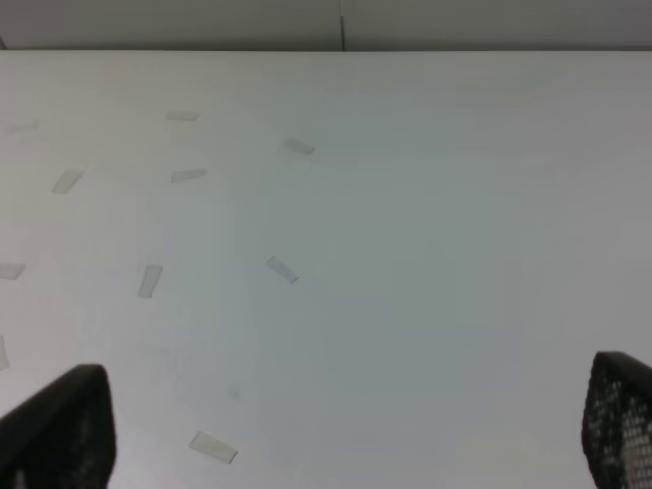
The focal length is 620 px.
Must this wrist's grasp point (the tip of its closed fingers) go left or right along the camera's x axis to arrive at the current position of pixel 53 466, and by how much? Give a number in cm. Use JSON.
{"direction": "left", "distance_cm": 4.8}

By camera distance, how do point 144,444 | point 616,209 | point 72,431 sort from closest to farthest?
point 72,431, point 144,444, point 616,209

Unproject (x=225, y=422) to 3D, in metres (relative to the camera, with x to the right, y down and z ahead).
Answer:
(-0.064, 0.111, 0.390)

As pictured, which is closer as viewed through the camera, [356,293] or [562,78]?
[356,293]

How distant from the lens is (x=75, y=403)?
109 mm

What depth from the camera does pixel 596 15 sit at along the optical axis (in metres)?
0.592

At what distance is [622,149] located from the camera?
52.7cm

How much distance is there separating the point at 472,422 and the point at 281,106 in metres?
0.345

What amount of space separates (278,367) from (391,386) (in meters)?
0.075

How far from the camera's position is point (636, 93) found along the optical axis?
57.4 centimetres

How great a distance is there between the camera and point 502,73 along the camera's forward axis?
1.985 ft

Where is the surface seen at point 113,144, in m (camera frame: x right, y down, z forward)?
(-0.195, -0.092, 0.567)

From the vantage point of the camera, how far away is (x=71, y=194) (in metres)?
0.527

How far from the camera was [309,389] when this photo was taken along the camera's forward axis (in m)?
0.401

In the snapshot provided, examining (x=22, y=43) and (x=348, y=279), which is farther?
(x=22, y=43)

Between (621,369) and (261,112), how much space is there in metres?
0.511

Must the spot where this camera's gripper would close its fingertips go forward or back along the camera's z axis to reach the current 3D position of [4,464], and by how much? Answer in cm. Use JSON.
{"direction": "back", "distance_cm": 3.1}

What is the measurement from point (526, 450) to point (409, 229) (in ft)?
0.603

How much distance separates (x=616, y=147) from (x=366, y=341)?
285 millimetres

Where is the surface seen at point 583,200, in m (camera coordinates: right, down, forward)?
(0.201, -0.036, 0.492)

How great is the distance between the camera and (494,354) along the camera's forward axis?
16.14 inches

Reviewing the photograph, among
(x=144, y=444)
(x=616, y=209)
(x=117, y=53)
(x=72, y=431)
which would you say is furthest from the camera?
(x=117, y=53)

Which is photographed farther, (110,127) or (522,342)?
(110,127)

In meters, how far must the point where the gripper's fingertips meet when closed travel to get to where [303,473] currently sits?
0.268

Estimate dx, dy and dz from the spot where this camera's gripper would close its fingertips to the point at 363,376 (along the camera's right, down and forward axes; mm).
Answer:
(20, 55, 284)

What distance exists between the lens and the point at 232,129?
0.572 metres

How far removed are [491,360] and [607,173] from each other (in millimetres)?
207
